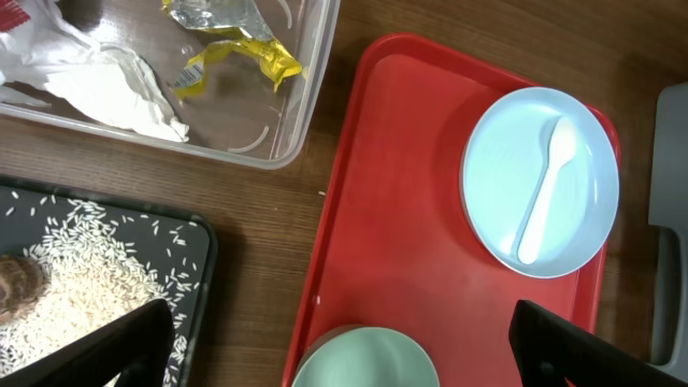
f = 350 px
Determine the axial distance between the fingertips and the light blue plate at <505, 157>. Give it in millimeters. 256 millimeters
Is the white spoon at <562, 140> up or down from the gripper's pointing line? down
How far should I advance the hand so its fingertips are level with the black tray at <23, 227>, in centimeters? 13.7 centimeters
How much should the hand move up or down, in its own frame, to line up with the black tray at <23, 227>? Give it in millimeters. 56 millimeters down
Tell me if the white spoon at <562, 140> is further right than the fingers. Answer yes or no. yes
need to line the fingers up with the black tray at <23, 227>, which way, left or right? left
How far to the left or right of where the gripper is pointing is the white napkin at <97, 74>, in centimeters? 17.0 centimeters to the left
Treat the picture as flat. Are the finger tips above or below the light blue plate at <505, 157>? below
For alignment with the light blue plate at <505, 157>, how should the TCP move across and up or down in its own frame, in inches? 6.3 inches to the right; 1.8 inches down
